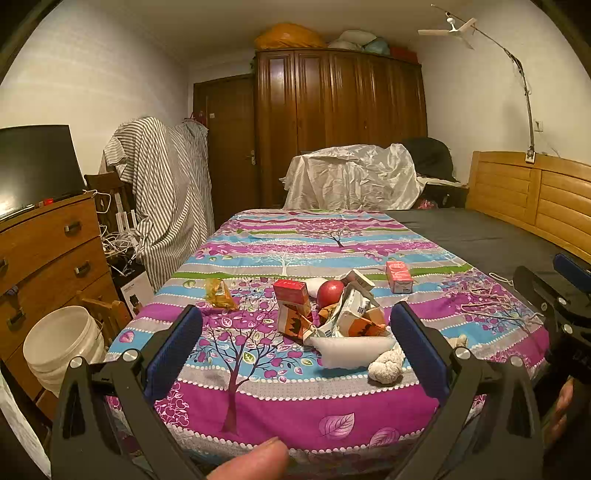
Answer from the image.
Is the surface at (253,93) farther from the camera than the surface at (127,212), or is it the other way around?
The surface at (253,93), it's more distant.
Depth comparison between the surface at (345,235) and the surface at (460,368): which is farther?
The surface at (345,235) is farther.
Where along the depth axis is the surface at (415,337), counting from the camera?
The camera is 8.8 cm from the surface at (415,337).
